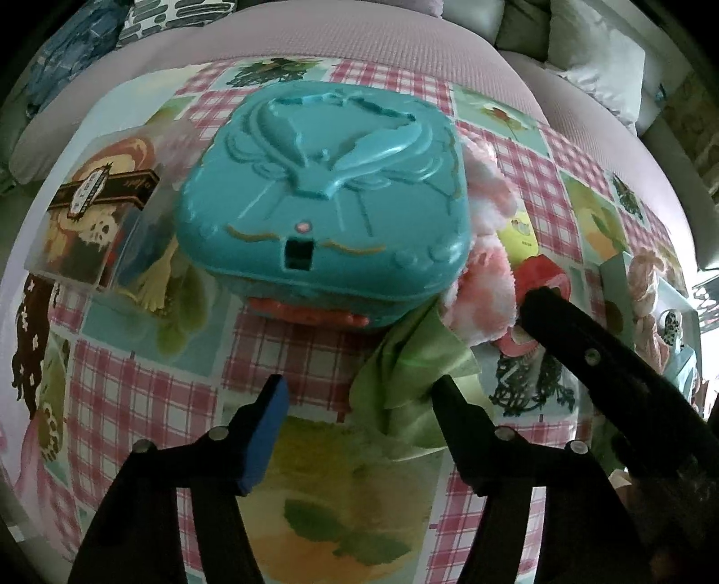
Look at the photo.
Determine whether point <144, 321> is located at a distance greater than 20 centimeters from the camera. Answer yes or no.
No.
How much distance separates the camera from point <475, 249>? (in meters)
About 0.090 meters.
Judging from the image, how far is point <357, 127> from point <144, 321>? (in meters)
About 0.148 meters.
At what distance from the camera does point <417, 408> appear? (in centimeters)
About 11.0 centimeters.
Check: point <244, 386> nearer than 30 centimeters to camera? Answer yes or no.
Yes.
